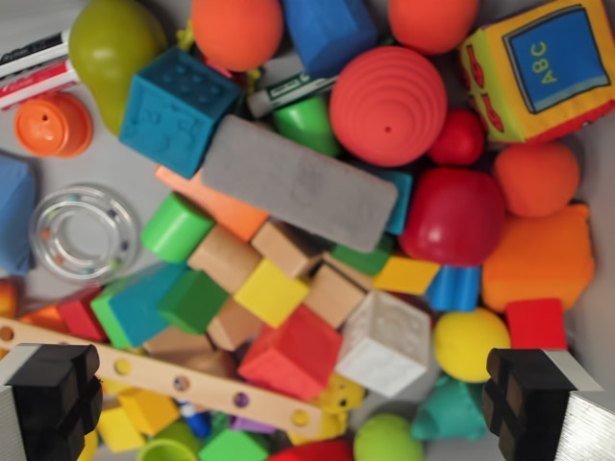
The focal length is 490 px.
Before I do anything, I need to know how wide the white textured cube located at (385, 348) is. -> Around 78 millimetres.
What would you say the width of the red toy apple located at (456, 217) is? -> Around 66 millimetres.
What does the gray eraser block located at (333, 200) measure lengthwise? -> Around 128 millimetres.
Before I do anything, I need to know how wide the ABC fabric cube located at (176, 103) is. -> Around 56 millimetres.
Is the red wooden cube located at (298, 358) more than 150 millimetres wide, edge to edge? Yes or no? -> No.
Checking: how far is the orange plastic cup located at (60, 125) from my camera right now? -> Around 357 millimetres.
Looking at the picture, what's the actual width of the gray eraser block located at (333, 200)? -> Around 51 millimetres.
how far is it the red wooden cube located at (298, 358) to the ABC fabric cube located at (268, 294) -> Around 55 millimetres.
